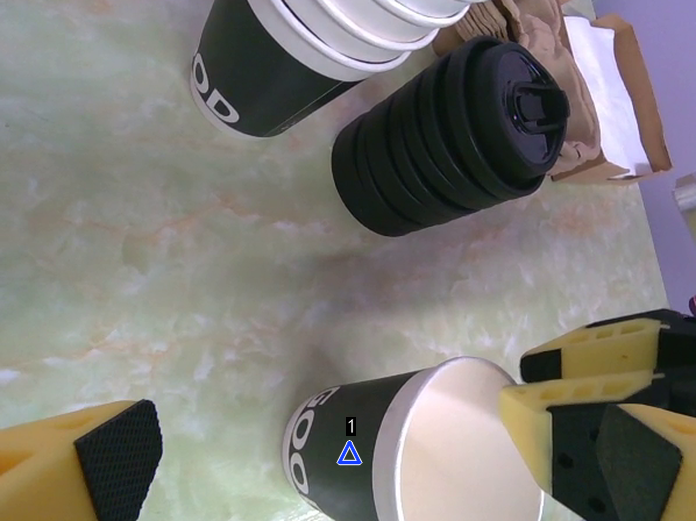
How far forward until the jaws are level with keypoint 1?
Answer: 2.1 in
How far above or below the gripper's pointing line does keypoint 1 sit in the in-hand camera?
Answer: down: 3.5 in
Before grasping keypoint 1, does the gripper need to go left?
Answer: yes
